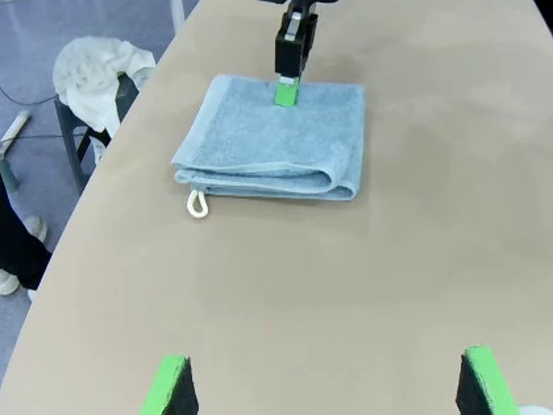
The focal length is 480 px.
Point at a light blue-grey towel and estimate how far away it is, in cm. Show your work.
Position in the image: (250, 145)
Edge pixels: (189, 133), (362, 143)
Apparent size = √((362 - 189)² + (143 - 133)²) = 173 px
True size ≈ 19.1 cm
Depth = focal length · true size / apparent size = 480 · 19.1 / 173 = 53.0 cm
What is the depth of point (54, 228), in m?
1.529
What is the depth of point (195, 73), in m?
0.597
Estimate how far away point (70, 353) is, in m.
0.362
